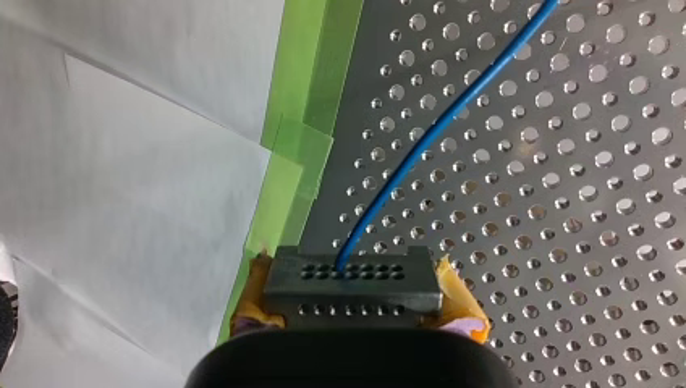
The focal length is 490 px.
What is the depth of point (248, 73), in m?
0.327
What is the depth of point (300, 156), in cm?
32.9
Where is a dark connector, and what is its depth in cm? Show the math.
Pixel: (351, 280)
Endpoints: (262, 286), (439, 286)
Size in the image = 439 - 262 = 177 px
Real size ~ 4.3 cm
Depth = focal length * real size / size in the image = 490 * 4.3 / 177 = 11.9 cm
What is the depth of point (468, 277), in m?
0.308
